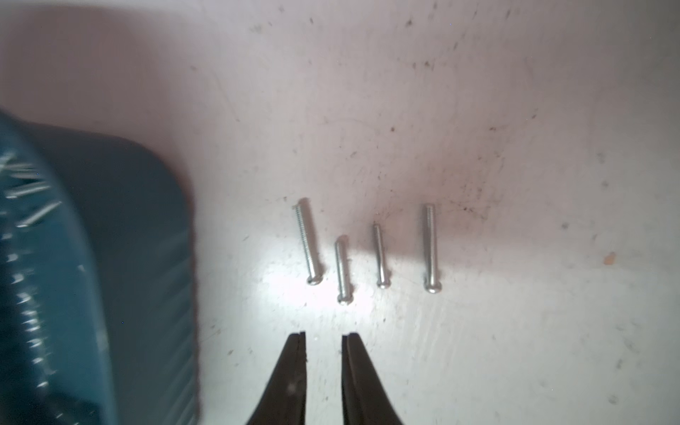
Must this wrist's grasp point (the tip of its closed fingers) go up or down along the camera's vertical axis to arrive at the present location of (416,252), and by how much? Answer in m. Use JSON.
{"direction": "up", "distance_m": 0.031}

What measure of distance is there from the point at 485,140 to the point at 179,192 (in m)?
0.160

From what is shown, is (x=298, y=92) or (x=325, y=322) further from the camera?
(x=325, y=322)

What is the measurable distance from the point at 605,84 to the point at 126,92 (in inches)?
9.32

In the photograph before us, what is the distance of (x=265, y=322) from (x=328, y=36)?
154 millimetres

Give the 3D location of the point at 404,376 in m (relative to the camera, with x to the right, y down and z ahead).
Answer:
(0.044, 0.093, 0.145)

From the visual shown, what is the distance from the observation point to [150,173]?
4.56 inches

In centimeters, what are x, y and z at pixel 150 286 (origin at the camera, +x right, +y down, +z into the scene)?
(-8.2, 3.1, 10.8)

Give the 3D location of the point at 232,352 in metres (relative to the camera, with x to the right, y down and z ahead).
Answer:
(-0.067, 0.088, 0.160)

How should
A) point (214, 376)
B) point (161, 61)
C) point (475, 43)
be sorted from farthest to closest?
point (214, 376) > point (161, 61) > point (475, 43)

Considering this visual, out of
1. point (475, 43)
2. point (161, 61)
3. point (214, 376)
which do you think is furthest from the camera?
point (214, 376)

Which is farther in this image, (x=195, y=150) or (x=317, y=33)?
(x=195, y=150)

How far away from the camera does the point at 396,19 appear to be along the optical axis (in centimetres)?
10.9

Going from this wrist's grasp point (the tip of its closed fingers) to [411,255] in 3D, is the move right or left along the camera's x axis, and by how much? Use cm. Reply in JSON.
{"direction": "right", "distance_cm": 4.2}

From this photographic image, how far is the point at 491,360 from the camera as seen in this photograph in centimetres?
13.5

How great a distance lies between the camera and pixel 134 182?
0.103 meters

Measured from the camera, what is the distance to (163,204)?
0.118 metres

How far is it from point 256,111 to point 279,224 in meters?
0.058

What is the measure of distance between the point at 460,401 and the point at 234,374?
0.480ft

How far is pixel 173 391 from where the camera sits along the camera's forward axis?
5.28 inches

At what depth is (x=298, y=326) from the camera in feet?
0.486

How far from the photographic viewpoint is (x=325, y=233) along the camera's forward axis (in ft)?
0.438

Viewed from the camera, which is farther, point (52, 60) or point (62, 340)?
point (62, 340)

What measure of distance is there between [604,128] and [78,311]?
0.329 metres

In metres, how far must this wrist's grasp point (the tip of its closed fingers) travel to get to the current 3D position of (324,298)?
0.047

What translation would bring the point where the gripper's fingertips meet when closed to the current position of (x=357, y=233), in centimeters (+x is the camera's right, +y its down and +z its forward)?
(1.3, -4.0, 3.6)

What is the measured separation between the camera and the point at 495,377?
13.7 cm
